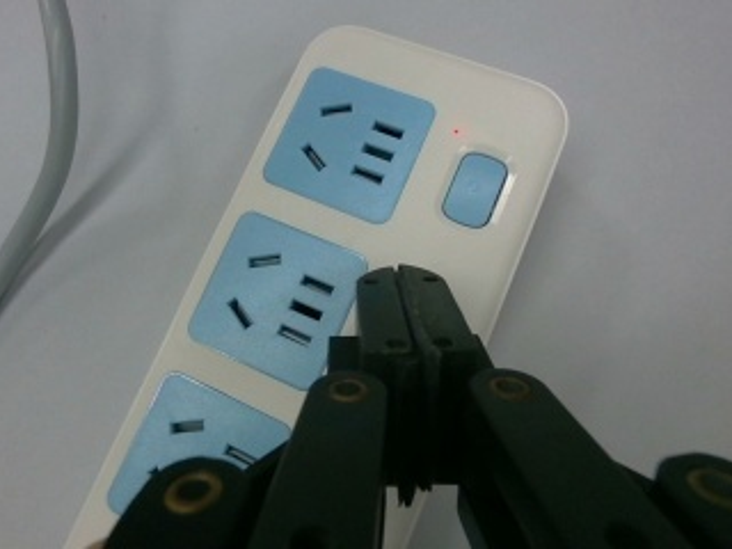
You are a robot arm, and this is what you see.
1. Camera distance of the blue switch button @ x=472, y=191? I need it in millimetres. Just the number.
117
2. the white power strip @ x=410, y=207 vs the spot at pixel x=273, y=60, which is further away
spot at pixel x=273, y=60
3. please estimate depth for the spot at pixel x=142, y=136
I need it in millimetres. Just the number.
162
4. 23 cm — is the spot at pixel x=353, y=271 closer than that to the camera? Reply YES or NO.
YES
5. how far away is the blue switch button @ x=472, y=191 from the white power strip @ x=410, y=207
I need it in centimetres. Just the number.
1.5
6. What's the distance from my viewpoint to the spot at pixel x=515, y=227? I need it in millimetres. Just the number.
115
